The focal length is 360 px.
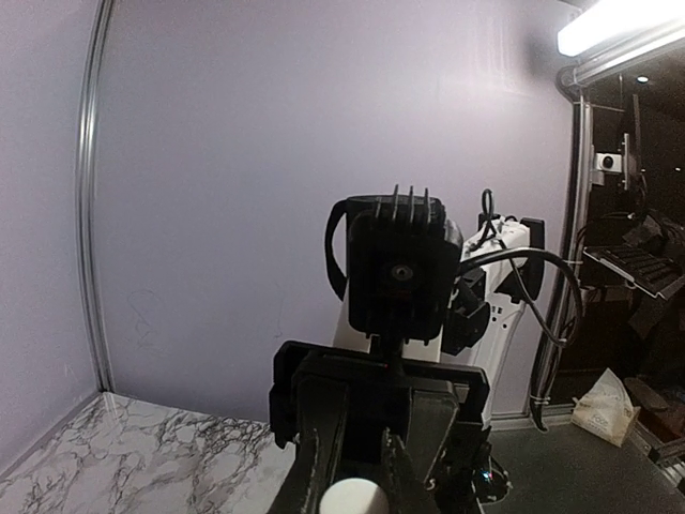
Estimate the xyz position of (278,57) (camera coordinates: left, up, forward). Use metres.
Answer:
(0.131, 0.385, 0.591)

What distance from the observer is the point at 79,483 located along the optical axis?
402 millimetres

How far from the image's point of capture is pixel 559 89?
1.903 feet

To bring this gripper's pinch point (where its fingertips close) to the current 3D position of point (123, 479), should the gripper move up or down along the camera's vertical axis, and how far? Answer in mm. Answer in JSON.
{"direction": "down", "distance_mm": 301}

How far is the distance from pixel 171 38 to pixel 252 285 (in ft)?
1.78

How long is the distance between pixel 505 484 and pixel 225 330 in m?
0.61

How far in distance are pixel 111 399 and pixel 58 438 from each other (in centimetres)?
17.2

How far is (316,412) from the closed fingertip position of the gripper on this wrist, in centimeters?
4.1

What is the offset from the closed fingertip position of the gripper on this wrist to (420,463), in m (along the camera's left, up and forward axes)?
(-0.024, -0.018, 0.021)

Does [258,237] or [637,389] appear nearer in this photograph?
[258,237]

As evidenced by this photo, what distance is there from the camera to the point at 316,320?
0.68m

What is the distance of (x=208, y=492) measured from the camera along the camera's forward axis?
0.46 m

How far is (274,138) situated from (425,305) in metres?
0.58

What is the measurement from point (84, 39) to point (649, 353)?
203.7 centimetres

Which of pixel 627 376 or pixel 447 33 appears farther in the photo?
pixel 627 376

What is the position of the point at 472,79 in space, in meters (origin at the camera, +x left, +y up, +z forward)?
(-0.229, 0.343, 0.588)

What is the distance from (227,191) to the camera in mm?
642

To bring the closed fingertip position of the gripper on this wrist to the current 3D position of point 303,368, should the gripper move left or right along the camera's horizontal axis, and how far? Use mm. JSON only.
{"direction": "left", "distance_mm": 20}

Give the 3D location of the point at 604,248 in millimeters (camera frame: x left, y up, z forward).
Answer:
(-497, 30, 585)

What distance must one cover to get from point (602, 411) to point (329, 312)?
631 millimetres

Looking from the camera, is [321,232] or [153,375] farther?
[153,375]

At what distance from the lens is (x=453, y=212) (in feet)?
2.09

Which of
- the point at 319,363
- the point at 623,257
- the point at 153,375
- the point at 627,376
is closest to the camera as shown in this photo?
the point at 319,363

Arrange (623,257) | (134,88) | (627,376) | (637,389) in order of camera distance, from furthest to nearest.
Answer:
(627,376), (637,389), (134,88), (623,257)

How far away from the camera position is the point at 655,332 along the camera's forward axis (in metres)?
1.05

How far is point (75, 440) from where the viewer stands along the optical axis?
1.621 ft

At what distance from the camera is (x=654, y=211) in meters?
1.03
